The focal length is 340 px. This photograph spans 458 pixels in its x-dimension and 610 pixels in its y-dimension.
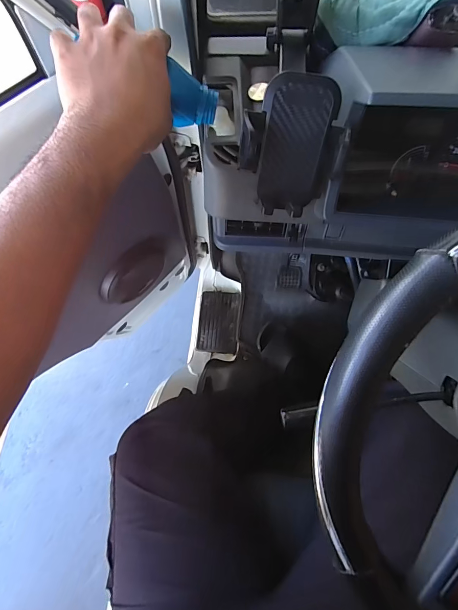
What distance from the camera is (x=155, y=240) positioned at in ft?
2.30

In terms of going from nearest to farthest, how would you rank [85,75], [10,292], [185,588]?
[10,292], [85,75], [185,588]

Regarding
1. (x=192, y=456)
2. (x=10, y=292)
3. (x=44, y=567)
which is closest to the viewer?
(x=10, y=292)

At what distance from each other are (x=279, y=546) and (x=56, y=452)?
55.88 inches

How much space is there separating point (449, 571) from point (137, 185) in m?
0.59

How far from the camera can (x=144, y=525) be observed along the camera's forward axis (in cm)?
47.5

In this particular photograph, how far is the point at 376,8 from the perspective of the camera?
33.1 centimetres

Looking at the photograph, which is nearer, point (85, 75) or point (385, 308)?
point (385, 308)

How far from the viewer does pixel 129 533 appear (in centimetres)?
48.1

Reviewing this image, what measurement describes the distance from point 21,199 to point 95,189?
1.78 inches

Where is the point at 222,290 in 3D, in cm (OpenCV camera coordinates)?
(-2.3, -5.2, 111.3)

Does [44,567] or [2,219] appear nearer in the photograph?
[2,219]

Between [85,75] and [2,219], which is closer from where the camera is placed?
[2,219]

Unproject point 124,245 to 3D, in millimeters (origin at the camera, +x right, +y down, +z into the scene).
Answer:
(-193, -111, 624)

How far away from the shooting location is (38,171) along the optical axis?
0.722 feet

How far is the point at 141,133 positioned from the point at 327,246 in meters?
0.30

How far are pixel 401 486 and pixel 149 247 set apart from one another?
57.6 centimetres

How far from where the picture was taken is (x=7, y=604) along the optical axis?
138.8 cm

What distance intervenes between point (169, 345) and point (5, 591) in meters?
1.12

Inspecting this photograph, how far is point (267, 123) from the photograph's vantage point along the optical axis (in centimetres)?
28.1

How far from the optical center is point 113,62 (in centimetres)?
25.1

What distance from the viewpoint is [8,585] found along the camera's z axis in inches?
55.33

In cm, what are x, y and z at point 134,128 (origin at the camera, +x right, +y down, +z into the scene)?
(-7.1, -13.3, 24.8)
